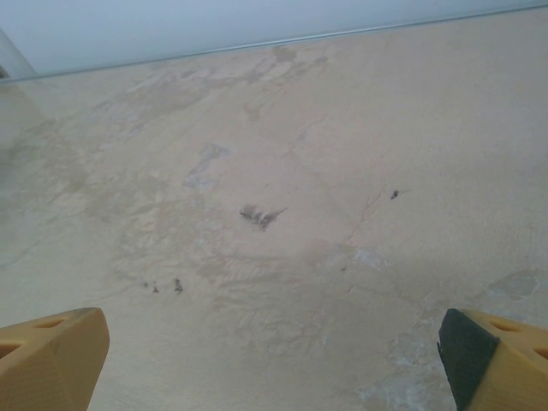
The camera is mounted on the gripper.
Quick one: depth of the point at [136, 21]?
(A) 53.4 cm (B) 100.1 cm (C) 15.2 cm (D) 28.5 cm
A
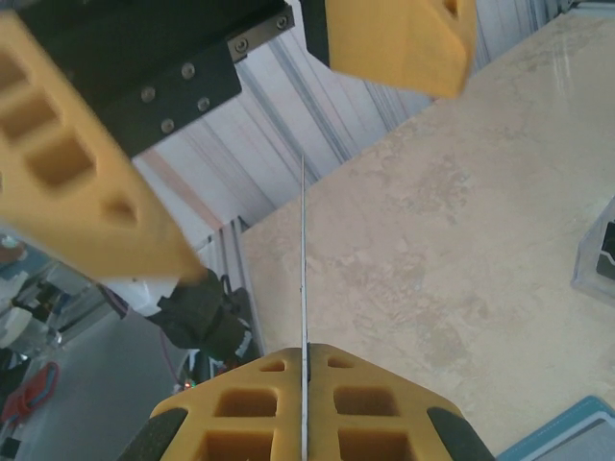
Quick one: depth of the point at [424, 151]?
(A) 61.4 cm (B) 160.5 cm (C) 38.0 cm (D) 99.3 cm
A
